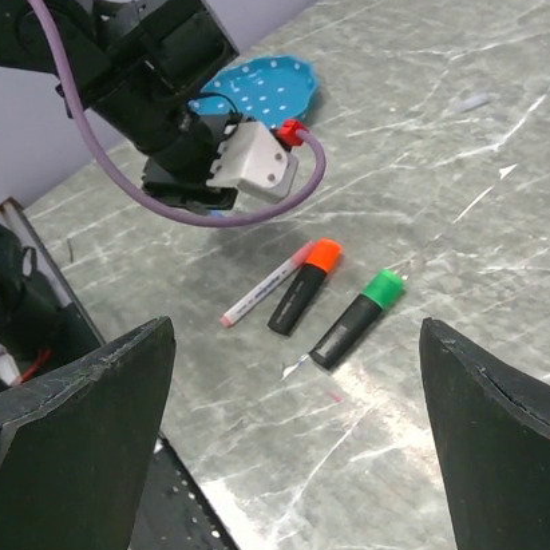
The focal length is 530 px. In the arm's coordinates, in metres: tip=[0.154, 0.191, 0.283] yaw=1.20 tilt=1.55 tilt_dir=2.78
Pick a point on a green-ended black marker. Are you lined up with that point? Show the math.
Green-ended black marker: pixel (359, 319)
Going straight down, the gripper lands at: (428, 537)
Offset right in the image: about -0.037 m
Offset up in the image: about 0.173 m
Image right, in the arm's axes = (cos(yaw), sin(yaw)) = (cos(1.20), sin(1.20)) = (0.362, 0.932)
Image up, in the arm's axes = (-sin(yaw), cos(yaw)) = (-0.932, 0.362)
Move = offset right * image right + offset up * image up = -0.037 * (0.362, 0.932) + 0.173 * (-0.932, 0.362) = (-0.175, 0.028) m
Goal = tip + move = (0.154, 0.191) + (-0.175, 0.028) = (-0.021, 0.219) m
Length of the move = sqrt((-0.175)^2 + 0.028^2) = 0.177 m
Lined up (within 0.02 m)? 0.177 >= 0.02, so no
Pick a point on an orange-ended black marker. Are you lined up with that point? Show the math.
Orange-ended black marker: pixel (305, 287)
Going straight down, the gripper lands at: (428, 537)
Offset right in the image: about -0.087 m
Offset up in the image: about 0.218 m
Image right, in the arm's axes = (cos(yaw), sin(yaw)) = (cos(1.20), sin(1.20)) = (0.362, 0.932)
Image up, in the arm's axes = (-sin(yaw), cos(yaw)) = (-0.932, 0.362)
Move = offset right * image right + offset up * image up = -0.087 * (0.362, 0.932) + 0.218 * (-0.932, 0.362) = (-0.235, -0.002) m
Goal = tip + move = (0.154, 0.191) + (-0.235, -0.002) = (-0.081, 0.189) m
Length of the move = sqrt((-0.235)^2 + (-0.002)^2) = 0.235 m
Lined up (within 0.02 m)? 0.235 >= 0.02, so no
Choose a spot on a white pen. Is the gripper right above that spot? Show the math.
White pen: pixel (265, 289)
Going straight down, the gripper lands at: (428, 537)
Offset right in the image: about -0.131 m
Offset up in the image: about 0.230 m
Image right, in the arm's axes = (cos(yaw), sin(yaw)) = (cos(1.20), sin(1.20)) = (0.362, 0.932)
Image up, in the arm's axes = (-sin(yaw), cos(yaw)) = (-0.932, 0.362)
Move = offset right * image right + offset up * image up = -0.131 * (0.362, 0.932) + 0.230 * (-0.932, 0.362) = (-0.262, -0.039) m
Goal = tip + move = (0.154, 0.191) + (-0.262, -0.039) = (-0.108, 0.152) m
Length of the move = sqrt((-0.262)^2 + (-0.039)^2) = 0.265 m
Lined up (within 0.02 m)? 0.265 >= 0.02, so no
